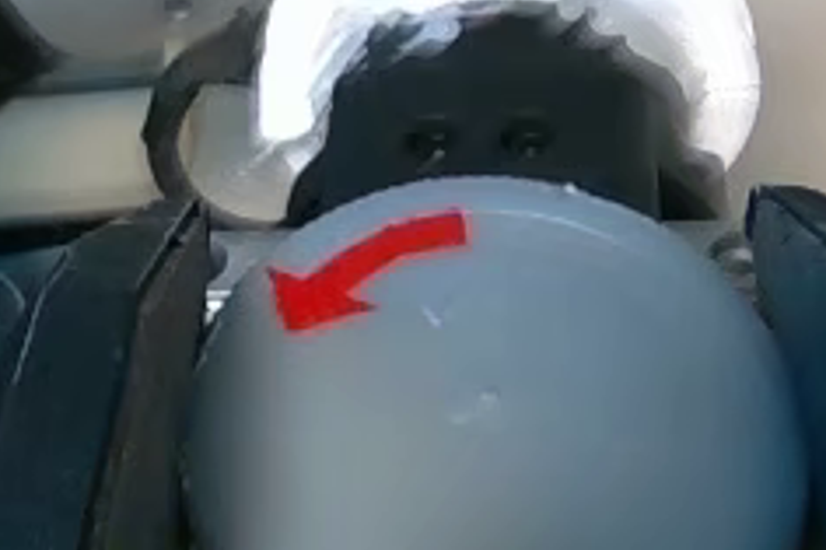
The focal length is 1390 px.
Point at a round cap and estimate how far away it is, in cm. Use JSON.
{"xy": [502, 478], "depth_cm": 10.3}
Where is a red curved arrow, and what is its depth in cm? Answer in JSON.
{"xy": [313, 299], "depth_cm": 11.6}
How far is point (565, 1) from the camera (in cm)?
18.2
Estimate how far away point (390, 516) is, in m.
0.102
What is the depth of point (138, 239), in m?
0.113
